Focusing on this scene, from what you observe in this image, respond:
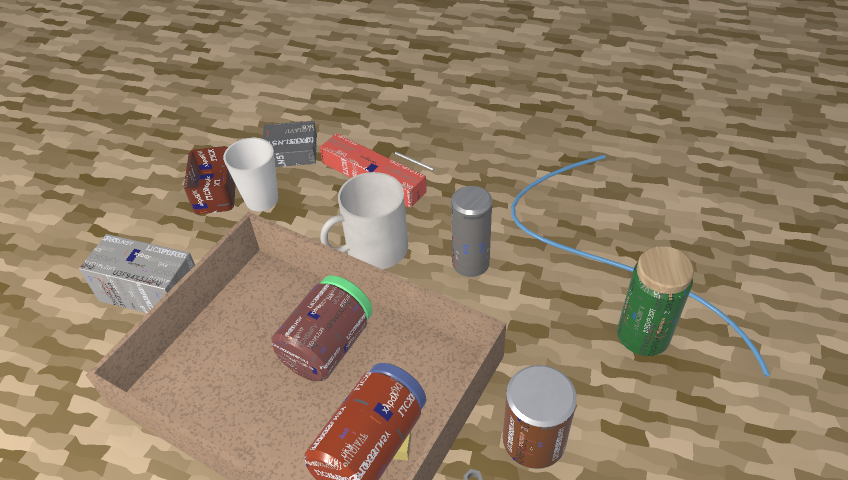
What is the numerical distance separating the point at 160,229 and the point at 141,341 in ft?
0.820

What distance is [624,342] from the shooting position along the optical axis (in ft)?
3.005

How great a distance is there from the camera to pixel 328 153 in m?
1.151

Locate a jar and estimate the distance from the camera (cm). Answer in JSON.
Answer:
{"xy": [655, 300], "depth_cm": 82.7}

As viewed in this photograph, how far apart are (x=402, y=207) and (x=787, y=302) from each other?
1.742 feet

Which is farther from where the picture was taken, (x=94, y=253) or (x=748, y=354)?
(x=94, y=253)

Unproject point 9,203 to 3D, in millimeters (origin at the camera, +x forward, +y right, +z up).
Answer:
(1150, -662, 58)

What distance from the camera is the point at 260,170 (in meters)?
1.047

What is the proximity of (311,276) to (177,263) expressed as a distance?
0.595 ft

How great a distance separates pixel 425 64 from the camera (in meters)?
1.356

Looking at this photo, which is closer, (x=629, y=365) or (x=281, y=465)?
(x=281, y=465)

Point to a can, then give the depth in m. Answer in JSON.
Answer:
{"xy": [471, 230], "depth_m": 0.935}

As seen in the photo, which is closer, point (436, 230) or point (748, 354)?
point (748, 354)

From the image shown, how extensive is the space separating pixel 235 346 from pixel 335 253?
179 mm

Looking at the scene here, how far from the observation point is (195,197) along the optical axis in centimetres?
109.0

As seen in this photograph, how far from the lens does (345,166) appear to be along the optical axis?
1145mm

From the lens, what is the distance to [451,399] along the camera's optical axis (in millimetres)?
883

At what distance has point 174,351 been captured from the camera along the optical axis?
946 mm

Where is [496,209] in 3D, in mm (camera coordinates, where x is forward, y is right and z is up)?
(1098, 111, 47)
